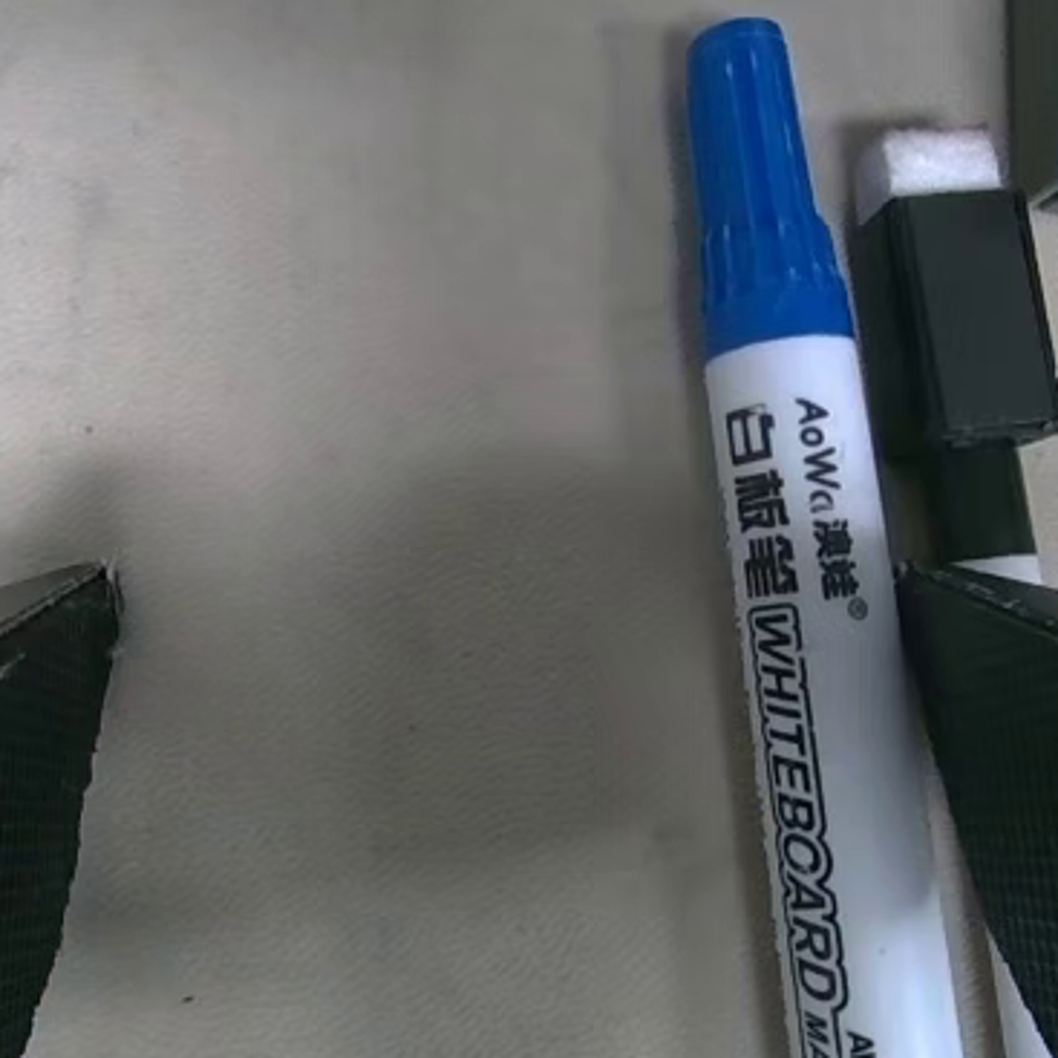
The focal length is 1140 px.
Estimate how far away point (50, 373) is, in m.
0.11
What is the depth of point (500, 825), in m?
0.10
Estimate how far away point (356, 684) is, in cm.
10.5
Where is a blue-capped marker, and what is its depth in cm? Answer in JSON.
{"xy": [866, 984], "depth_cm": 9.6}
